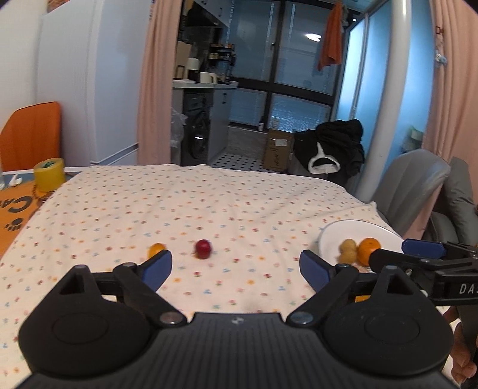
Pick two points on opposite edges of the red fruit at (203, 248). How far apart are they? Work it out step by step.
True size ≈ 2.6 cm
Edges: (203, 239), (203, 259)
Apparent size = 259 − 239 = 20 px
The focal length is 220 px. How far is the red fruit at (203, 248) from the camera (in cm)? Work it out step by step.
Depth = focal length × true size ÷ apparent size = 220 × 2.6 ÷ 20 = 28.6 cm
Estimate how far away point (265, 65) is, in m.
2.408
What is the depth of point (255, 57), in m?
2.396
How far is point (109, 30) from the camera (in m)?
0.618
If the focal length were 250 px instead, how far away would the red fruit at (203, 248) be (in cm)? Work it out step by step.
Depth = focal length × true size ÷ apparent size = 250 × 2.6 ÷ 20 = 32.5 cm
